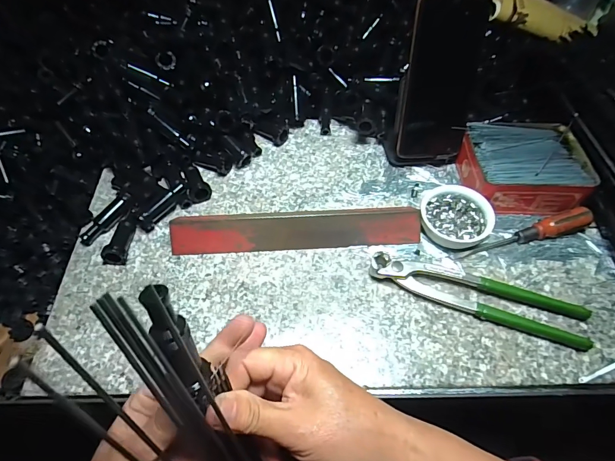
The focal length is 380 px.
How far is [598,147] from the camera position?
0.409 metres

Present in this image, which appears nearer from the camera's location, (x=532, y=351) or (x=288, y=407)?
(x=288, y=407)

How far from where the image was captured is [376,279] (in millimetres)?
388

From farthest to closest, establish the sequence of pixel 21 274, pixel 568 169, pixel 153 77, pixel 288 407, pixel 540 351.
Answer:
pixel 153 77 > pixel 568 169 > pixel 21 274 > pixel 540 351 > pixel 288 407

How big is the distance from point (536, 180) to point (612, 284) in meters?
0.126

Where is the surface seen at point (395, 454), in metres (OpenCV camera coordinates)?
(0.051, 0.130, 0.225)

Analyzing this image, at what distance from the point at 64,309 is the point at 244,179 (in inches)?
9.15

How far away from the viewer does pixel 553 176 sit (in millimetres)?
421

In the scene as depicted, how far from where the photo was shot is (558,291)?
0.386 meters

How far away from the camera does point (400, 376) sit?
33.2 cm

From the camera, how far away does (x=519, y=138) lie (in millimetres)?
458

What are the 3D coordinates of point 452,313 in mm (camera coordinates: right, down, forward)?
(137, 79, 369)

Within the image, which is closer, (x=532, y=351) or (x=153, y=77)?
(x=532, y=351)

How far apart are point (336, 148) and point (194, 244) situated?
22.2 centimetres

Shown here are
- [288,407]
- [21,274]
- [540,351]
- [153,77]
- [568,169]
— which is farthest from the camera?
[153,77]

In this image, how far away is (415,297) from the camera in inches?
14.91

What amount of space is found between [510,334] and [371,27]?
0.421 metres

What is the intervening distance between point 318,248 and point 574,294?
10.06 inches

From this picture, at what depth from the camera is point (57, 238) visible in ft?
1.305

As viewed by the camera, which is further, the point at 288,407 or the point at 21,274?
the point at 21,274

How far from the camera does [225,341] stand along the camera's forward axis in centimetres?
24.9

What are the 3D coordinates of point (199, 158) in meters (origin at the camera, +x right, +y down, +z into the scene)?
(-0.131, -0.088, 0.464)

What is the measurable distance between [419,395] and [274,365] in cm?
15.8
